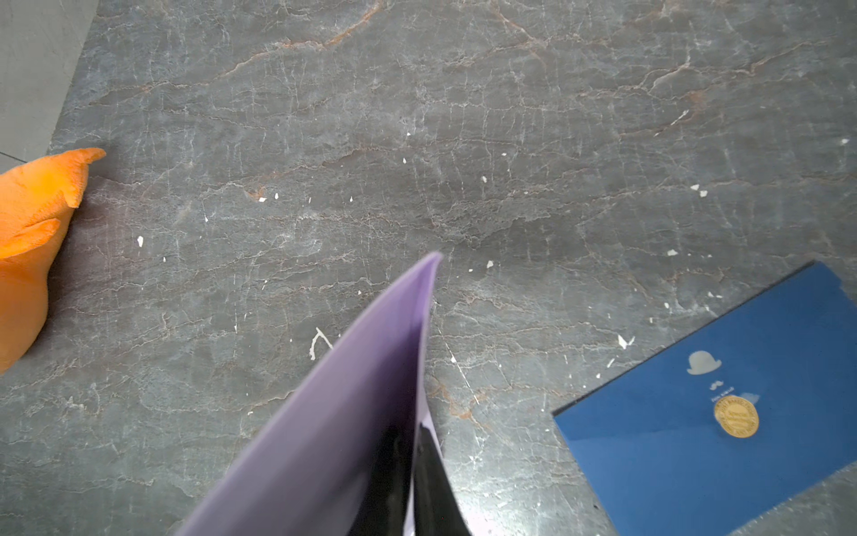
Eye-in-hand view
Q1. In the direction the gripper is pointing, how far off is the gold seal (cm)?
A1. 8.3

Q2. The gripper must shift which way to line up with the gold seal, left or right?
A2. right

